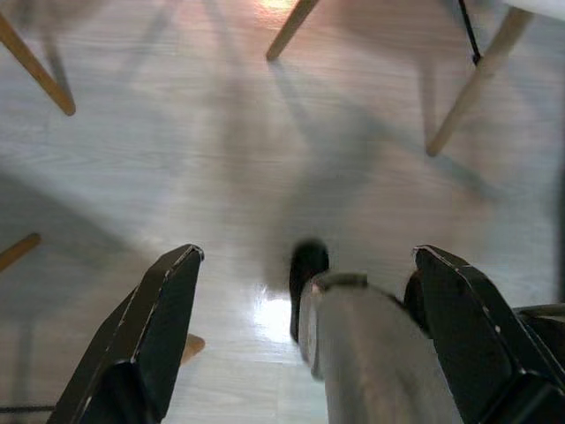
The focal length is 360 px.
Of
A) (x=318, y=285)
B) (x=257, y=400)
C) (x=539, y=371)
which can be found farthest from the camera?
(x=257, y=400)

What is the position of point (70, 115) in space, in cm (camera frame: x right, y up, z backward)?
(-39.1, 17.3, -65.0)

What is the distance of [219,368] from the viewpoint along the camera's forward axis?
1.992 ft

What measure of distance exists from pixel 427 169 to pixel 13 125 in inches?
28.97

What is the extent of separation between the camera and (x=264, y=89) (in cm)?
64.5

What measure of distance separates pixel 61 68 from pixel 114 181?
0.244 meters

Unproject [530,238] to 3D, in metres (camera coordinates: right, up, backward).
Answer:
(0.430, -0.050, -0.627)

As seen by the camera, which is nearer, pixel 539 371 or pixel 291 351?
pixel 539 371

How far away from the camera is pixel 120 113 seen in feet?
2.111

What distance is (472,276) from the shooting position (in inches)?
3.34

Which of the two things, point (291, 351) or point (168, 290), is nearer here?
point (168, 290)

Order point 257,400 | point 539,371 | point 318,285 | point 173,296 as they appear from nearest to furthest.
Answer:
point 539,371, point 173,296, point 318,285, point 257,400

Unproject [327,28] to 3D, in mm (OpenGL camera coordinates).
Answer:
(81, 347, -684)

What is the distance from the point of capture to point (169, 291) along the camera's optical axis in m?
0.083

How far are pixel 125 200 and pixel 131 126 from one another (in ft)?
0.430

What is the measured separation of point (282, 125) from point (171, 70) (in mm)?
237

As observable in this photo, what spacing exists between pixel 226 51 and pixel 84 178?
346mm

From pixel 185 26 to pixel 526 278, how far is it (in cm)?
75.7

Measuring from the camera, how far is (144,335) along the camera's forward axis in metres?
0.070

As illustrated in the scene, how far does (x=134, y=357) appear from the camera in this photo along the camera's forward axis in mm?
66

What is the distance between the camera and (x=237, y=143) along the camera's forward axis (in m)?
0.638

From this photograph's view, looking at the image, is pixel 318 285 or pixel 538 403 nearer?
pixel 538 403

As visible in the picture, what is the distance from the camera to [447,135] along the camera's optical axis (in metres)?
0.591
